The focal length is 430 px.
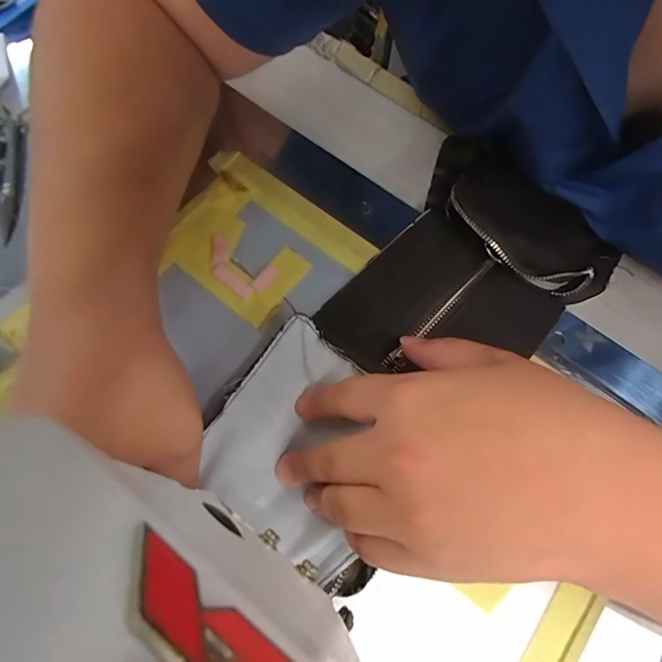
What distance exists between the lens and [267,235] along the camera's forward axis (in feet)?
1.01

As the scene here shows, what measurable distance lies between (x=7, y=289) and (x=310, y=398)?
0.22 meters

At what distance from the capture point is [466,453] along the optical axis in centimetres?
16.7

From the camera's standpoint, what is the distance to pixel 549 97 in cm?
24.6

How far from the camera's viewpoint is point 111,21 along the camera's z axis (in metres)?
0.25

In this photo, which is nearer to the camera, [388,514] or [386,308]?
[388,514]

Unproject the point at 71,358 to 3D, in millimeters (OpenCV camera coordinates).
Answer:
(-108, 12, 180)

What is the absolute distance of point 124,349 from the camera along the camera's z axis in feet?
0.63

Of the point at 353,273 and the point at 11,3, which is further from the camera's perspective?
the point at 11,3

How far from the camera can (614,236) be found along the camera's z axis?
0.29 meters

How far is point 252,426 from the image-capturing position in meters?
0.25

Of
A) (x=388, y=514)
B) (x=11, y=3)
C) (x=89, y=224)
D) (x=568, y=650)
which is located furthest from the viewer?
(x=11, y=3)

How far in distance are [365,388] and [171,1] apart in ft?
0.91

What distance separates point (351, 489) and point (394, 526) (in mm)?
25

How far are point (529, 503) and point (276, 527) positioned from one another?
0.14 metres

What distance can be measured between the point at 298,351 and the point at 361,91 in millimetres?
253

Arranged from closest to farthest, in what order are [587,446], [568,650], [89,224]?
[587,446] < [89,224] < [568,650]

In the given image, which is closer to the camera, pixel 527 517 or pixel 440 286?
pixel 527 517

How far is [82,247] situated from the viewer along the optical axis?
0.20 metres

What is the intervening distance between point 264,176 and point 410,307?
0.15 m

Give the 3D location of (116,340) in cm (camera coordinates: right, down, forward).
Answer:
(-9.4, 0.4, 19.0)

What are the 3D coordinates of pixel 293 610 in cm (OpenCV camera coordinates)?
(-1.1, 8.4, 13.0)

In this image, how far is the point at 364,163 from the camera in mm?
363
